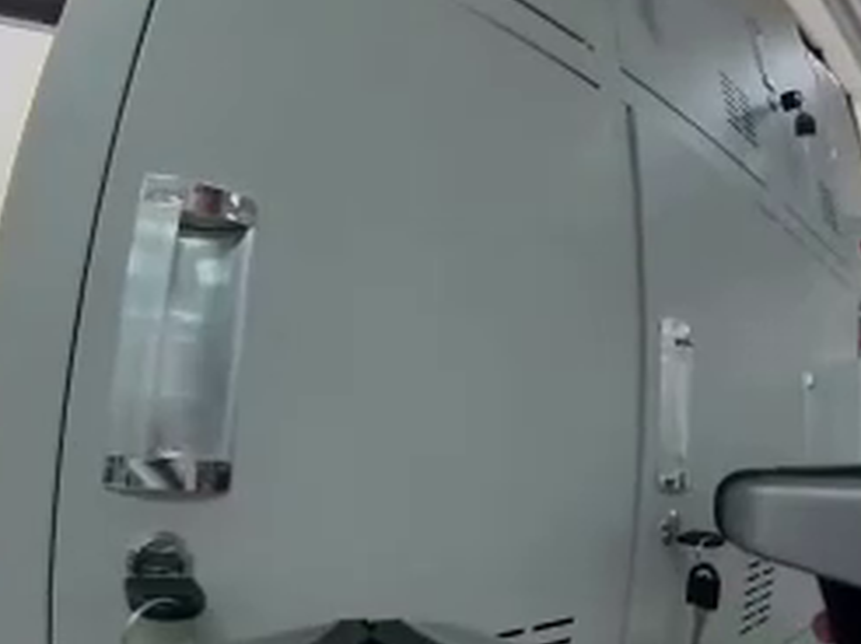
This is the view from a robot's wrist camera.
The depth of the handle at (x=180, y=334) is 0.172 m.
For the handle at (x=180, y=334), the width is 0.040 m.
